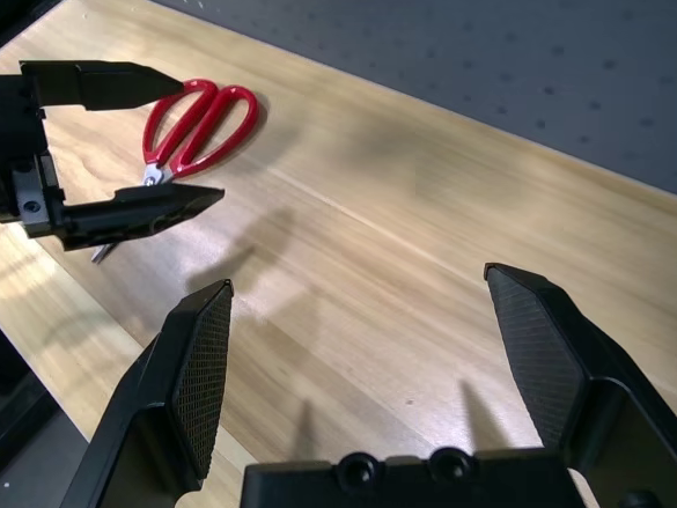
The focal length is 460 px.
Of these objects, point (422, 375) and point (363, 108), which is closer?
point (422, 375)

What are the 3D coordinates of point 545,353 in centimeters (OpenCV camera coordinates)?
(4.3, 2.1, 9.4)

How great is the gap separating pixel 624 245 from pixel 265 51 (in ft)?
0.934

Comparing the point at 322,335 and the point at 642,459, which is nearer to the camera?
the point at 642,459

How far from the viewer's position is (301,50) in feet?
1.114

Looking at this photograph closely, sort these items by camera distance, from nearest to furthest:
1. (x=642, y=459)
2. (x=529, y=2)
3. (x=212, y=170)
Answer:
(x=642, y=459) → (x=529, y=2) → (x=212, y=170)

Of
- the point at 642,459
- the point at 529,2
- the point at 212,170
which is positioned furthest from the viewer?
the point at 212,170

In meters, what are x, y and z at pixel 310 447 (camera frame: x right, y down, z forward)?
(-0.013, 0.092, 0.215)

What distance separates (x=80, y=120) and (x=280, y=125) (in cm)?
17.2

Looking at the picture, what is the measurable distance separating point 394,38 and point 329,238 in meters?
0.128

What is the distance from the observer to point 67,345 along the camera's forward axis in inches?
10.30

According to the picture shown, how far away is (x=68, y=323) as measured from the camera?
26.9 centimetres

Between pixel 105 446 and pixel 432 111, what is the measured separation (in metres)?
0.280

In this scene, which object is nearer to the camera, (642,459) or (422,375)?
(642,459)

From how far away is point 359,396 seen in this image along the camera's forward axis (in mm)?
222

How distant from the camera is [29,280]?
290 mm

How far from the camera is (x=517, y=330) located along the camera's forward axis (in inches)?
4.31

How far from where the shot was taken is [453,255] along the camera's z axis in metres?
0.252

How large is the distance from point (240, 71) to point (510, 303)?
306mm

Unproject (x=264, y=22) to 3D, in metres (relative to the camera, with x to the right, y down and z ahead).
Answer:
(-0.055, -0.174, 0.341)

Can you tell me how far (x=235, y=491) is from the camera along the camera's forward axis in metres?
0.209

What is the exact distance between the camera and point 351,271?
10.06 inches

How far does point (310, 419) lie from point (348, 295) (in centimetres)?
6.7
